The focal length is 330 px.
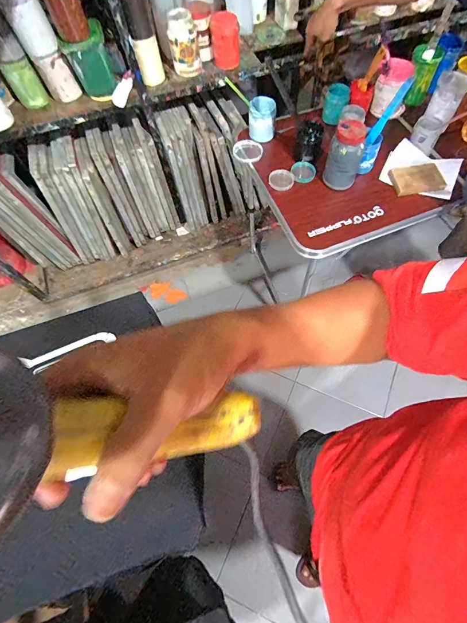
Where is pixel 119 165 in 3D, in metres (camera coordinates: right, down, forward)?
(-0.432, -0.565, 1.313)

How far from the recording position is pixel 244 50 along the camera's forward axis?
1234mm

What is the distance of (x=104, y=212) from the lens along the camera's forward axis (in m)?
1.369

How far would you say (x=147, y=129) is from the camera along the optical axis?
1.267 m

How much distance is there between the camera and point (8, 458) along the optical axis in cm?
10.2

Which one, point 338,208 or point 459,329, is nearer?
point 459,329

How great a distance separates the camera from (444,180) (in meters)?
0.956

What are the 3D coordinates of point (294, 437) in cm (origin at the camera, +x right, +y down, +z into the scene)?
(24.5, 48.9, 124.8)

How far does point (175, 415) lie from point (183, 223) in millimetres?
1660

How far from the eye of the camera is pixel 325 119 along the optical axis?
1.171 metres

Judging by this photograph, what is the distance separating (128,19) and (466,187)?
44.18 inches

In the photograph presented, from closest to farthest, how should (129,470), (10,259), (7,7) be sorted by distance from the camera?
(129,470), (7,7), (10,259)

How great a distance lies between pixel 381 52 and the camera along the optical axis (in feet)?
3.258

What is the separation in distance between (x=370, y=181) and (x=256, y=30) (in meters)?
0.835

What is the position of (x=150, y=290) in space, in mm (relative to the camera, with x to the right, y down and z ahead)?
(-394, -103, 1639)

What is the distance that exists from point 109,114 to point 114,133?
2.53 inches

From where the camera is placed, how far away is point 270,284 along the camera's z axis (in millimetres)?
1634

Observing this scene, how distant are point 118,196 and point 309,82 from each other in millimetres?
943

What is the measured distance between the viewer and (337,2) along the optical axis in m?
0.766

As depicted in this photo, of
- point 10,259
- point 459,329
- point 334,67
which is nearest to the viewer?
point 459,329

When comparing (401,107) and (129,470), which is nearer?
(129,470)

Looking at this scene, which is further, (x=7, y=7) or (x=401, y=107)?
(x=401, y=107)

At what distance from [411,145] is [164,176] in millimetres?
959
